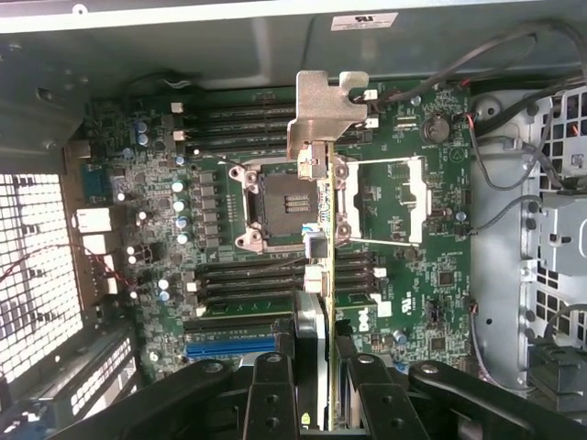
Operator: Can you see whether the CPU socket @ (275,201) or the silver metal bracket @ (322,115) is farther from the camera?
Robot: The CPU socket is farther.
Operator: depth from camera for the point at (478,144)
Robot: Roughly 0.305 m.
Operator: distance from camera to the point at (537,19)?
Robot: Somewhere near 0.181 m.
Operator: What is the Euclidean distance between the silver metal bracket @ (322,115) and the point at (478,144)?
Robot: Approximately 0.223 m.
